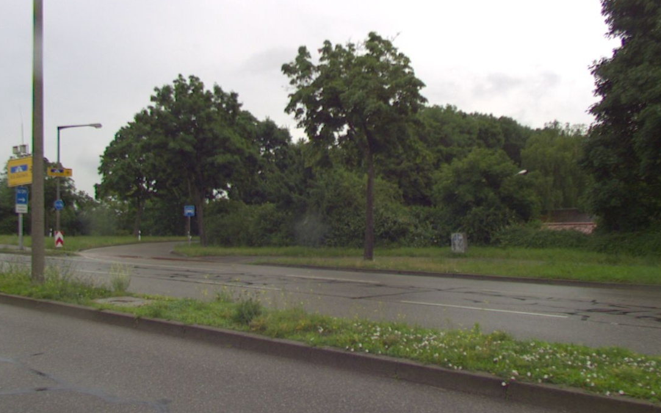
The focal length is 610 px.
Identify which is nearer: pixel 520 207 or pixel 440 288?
pixel 440 288

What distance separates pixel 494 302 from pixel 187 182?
32.4m

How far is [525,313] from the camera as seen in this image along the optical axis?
981 cm

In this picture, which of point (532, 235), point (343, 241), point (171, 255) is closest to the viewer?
point (532, 235)

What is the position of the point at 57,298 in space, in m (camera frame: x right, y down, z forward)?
(-4.44, 1.45, 9.68)

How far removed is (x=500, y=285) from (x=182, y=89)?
30.3 meters

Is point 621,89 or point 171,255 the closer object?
point 621,89

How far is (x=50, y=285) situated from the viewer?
34.2 feet

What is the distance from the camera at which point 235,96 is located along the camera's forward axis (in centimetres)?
4349

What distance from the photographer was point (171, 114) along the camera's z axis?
39.3m

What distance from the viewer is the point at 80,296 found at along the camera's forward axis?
955cm

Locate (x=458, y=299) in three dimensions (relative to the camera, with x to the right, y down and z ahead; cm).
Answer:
(242, 173, 1178)

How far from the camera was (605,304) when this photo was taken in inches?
438

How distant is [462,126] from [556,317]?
158ft

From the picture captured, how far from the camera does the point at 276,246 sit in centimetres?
3743

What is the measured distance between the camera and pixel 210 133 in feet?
128

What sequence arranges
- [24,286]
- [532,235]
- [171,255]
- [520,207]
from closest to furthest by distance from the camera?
[24,286], [532,235], [520,207], [171,255]

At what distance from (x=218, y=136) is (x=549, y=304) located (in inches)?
1216

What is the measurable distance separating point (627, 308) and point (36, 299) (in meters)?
9.96

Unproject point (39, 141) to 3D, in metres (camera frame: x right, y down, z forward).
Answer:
(-5.52, -1.20, 11.28)

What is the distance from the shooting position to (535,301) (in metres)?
11.8

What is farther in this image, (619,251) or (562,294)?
(619,251)

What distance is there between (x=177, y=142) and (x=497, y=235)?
21174 millimetres
